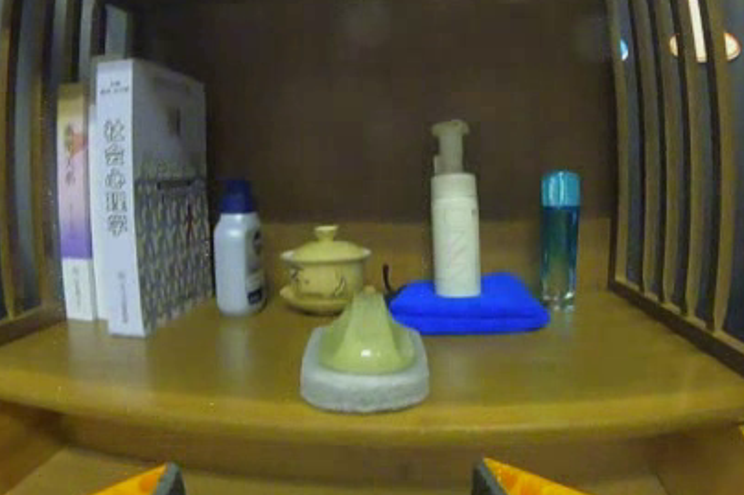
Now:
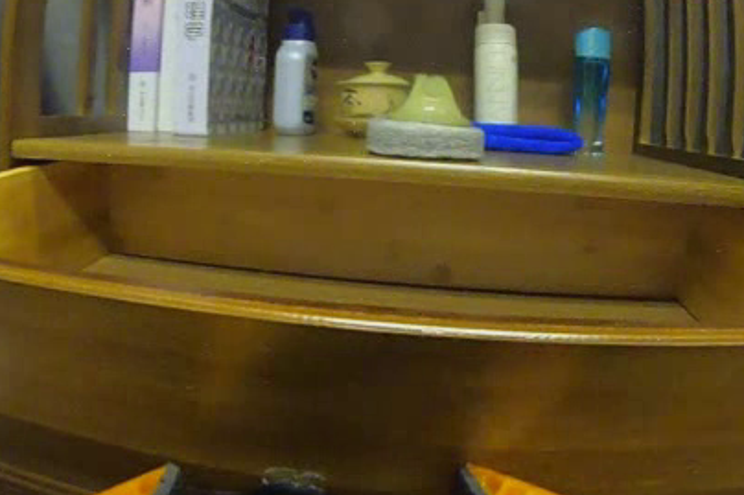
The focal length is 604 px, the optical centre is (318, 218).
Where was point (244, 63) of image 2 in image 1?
[181, 239]
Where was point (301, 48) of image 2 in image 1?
[240, 224]
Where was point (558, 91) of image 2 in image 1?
[526, 232]
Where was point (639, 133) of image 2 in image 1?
[615, 271]
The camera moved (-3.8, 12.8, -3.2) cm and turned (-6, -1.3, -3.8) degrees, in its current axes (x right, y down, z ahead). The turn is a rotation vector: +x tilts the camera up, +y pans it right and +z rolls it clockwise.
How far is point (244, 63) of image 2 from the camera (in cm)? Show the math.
Match in image 1: (181, 239)
Lens distortion: too large to triangulate
Estimated depth ~ 57.2 cm
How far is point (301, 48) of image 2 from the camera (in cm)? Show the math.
Match in image 1: (240, 224)
Lens distortion: too large to triangulate
Estimated depth ~ 54.8 cm
